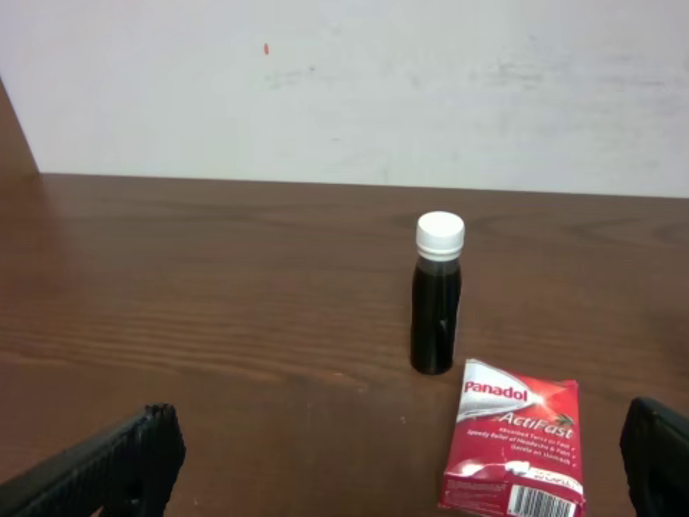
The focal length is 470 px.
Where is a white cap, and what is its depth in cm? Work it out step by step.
Pixel: (439, 227)
Endpoints: (440, 211), (440, 260)
Apparent span = 260 - 211 = 49 px
Physical span ~ 3.1 cm
Depth = focal length * physical span / apparent span = 470 * 3.1 / 49 = 29.7 cm
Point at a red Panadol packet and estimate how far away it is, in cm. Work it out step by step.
Pixel: (513, 471)
Endpoints: (453, 432), (580, 457)
Apparent span = sqrt((580 - 453)**2 + (457 - 432)**2) = 129 px
Physical span ~ 6.6 cm
Depth = focal length * physical span / apparent span = 470 * 6.6 / 129 = 24.0 cm
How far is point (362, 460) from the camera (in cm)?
27.6
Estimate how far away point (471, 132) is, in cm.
56.9
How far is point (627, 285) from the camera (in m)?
0.428
